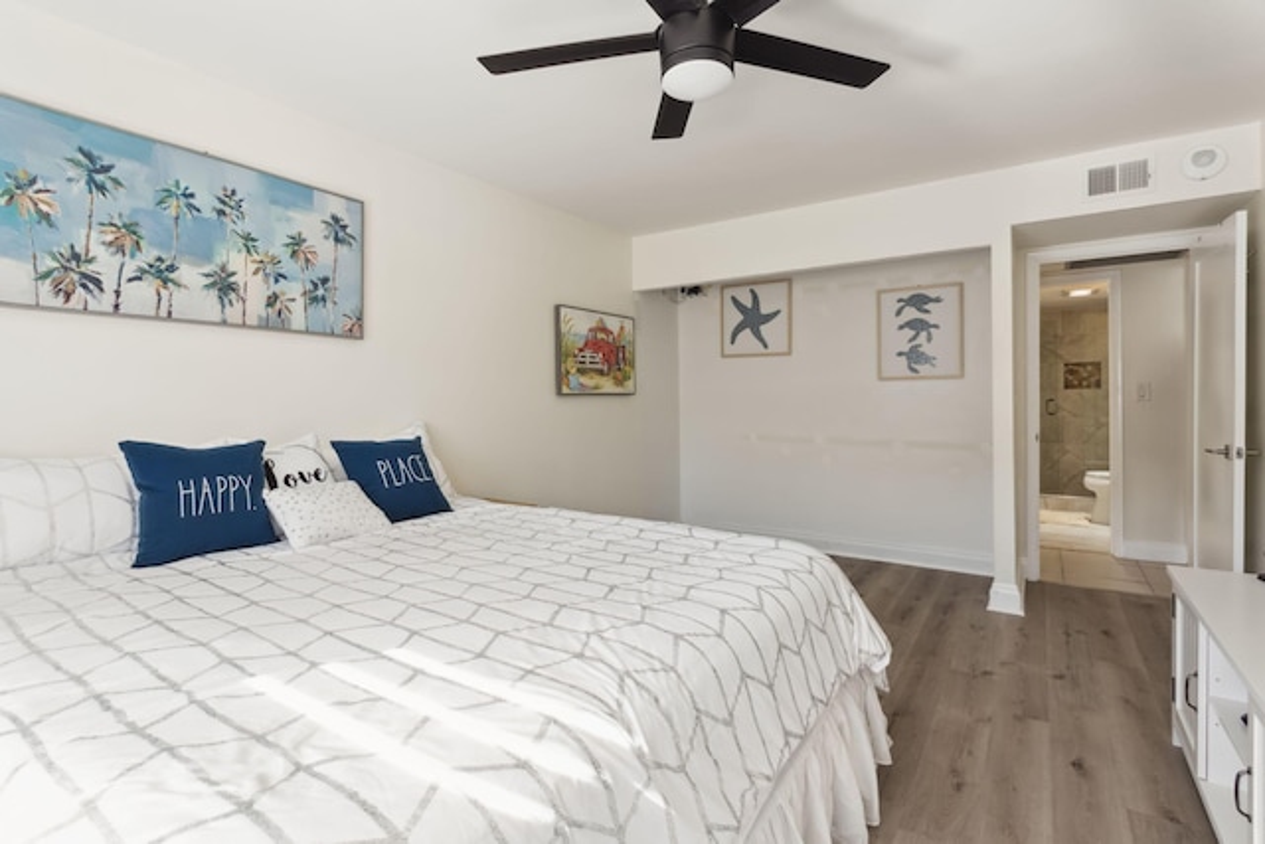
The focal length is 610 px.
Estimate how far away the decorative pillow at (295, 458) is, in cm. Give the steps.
Edge pixels: (266, 479), (331, 467)
Actual size ≈ 24.5 cm
Size in the image = √((331 − 266)² + (479 − 467)²) = 66 px
Depth = focal length × actual size ÷ size in the image = 610 × 24.5 ÷ 66 = 226.4 cm
